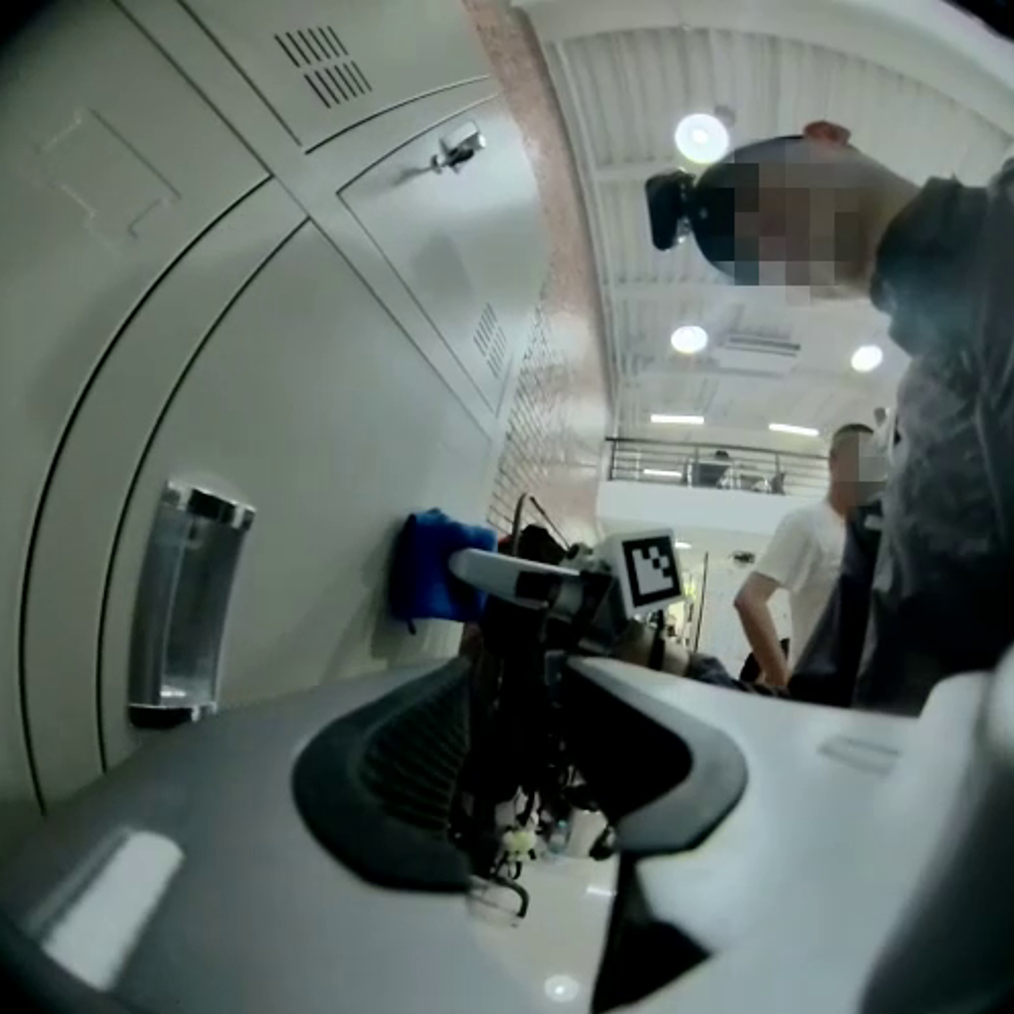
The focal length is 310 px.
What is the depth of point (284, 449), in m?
0.127
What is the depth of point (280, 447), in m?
0.125
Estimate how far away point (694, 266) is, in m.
2.861
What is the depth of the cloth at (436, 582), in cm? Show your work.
Physical span ≈ 7.6 cm
Edge pixels: (429, 619), (450, 517)
Span in the image = √((450 - 429)² + (619 - 517)²) = 104 px
Distance from the camera = focal length · physical span / span in the image = 310 · 7.6 / 104 = 22.7 cm
